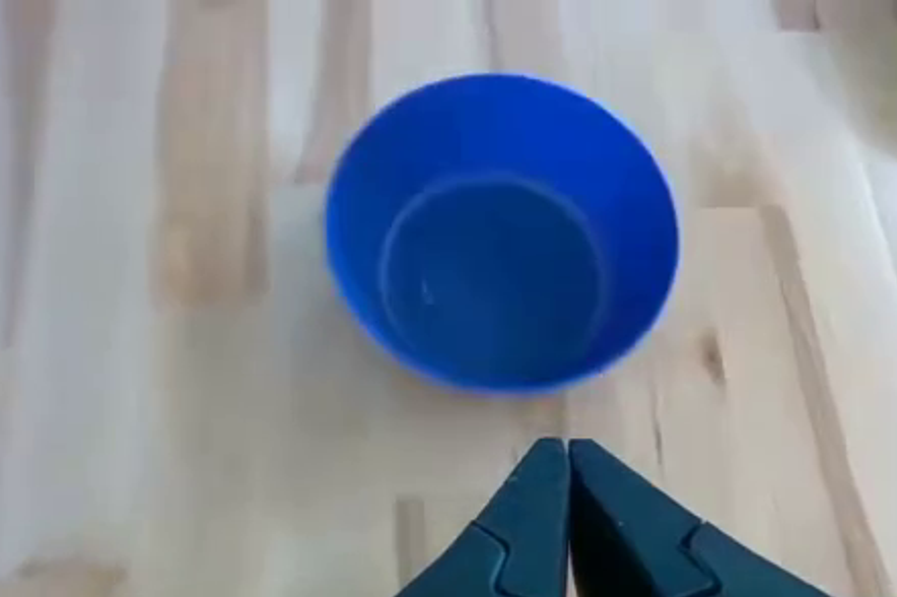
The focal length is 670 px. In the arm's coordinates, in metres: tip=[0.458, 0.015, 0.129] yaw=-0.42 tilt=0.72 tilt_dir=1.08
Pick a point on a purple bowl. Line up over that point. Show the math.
Purple bowl: at (496, 230)
Going straight down, the gripper lands at: (523, 545)
Error right in the picture: about -0.011 m
Error up in the picture: about 0.121 m
Picture right, in the arm's axes = (cos(yaw), sin(yaw)) = (cos(-0.42), sin(-0.42)) = (0.913, -0.408)
Picture up, in the arm's axes = (-sin(yaw), cos(yaw)) = (0.408, 0.913)
Move = error right * picture right + error up * picture up = -0.011 * (0.913, -0.408) + 0.121 * (0.408, 0.913) = (0.039, 0.115) m
New position = tip + move = (0.458, 0.015) + (0.039, 0.115) = (0.497, 0.130) m
Length of the move = sqrt(0.039^2 + 0.115^2) = 0.121 m
Lined up already (within 0.02 m)? 0.121 >= 0.02, so no
